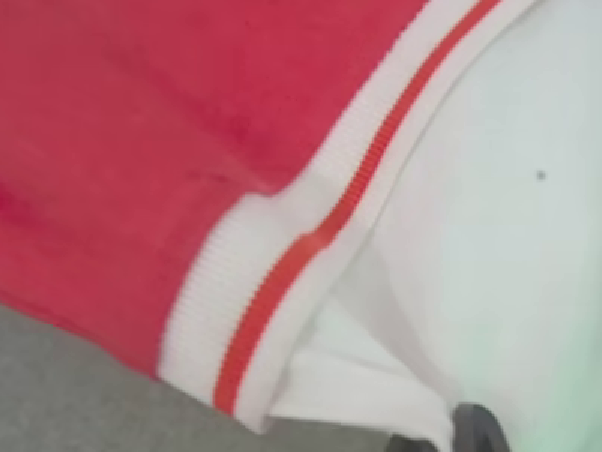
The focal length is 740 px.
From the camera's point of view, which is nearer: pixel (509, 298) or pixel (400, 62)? pixel (509, 298)
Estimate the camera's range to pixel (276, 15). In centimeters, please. 19.0
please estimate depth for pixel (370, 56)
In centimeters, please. 17.5
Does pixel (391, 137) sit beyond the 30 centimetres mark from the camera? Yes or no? No
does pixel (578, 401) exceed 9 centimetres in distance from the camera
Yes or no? Yes
